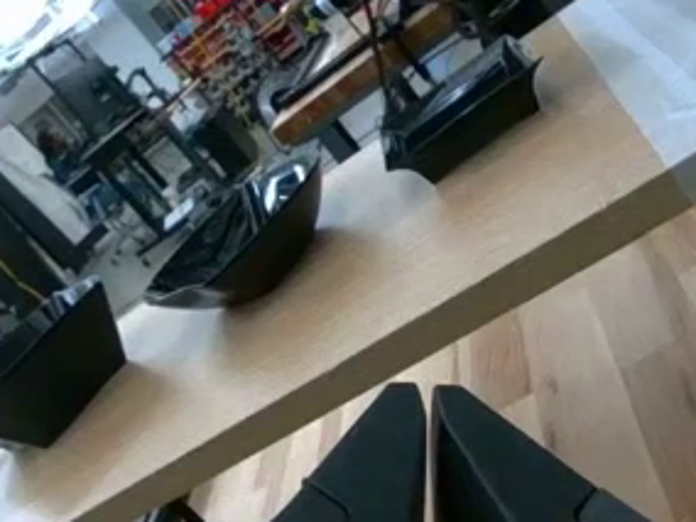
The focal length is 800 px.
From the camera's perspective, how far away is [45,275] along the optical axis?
10.894 feet

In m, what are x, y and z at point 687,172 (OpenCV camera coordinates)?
(0.083, -0.022, 0.194)

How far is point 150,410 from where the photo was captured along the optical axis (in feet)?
0.986

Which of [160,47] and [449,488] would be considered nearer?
[449,488]

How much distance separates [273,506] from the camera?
0.508 metres

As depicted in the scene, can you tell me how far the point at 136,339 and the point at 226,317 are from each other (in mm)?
95

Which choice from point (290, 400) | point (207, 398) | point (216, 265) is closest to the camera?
point (290, 400)

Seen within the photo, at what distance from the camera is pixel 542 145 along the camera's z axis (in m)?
0.255

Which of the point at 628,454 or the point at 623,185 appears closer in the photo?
the point at 623,185

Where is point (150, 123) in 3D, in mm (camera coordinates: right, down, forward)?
(-836, -578, 3403)

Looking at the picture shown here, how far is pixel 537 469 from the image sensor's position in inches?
3.07

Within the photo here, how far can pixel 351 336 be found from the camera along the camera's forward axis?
236mm

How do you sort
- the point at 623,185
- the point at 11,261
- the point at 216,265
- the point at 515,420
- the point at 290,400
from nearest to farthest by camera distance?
the point at 623,185
the point at 290,400
the point at 216,265
the point at 515,420
the point at 11,261

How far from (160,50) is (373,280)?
3.495 metres

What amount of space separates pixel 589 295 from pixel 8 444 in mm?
318

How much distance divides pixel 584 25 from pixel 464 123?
3.44 inches

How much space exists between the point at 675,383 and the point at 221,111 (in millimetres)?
3167

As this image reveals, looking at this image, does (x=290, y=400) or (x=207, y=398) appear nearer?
(x=290, y=400)

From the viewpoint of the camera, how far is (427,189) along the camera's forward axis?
0.963 feet

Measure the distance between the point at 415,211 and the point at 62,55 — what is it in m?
3.471

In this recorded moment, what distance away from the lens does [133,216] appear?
3456 millimetres

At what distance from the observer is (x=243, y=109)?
3377mm

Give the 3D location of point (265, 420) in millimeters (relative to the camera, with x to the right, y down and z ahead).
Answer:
(-25, 48, 238)
